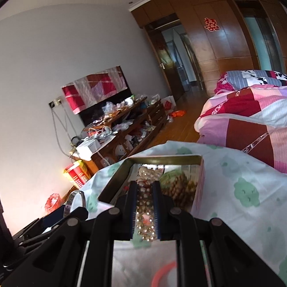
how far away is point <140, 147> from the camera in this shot 166.1 cm.
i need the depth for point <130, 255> 17.0 cm.
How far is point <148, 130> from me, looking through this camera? 180.2 cm.
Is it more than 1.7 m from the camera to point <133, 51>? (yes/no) Yes.
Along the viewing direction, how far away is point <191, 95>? 317.5 cm.
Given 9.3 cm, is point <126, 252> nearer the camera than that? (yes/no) No.
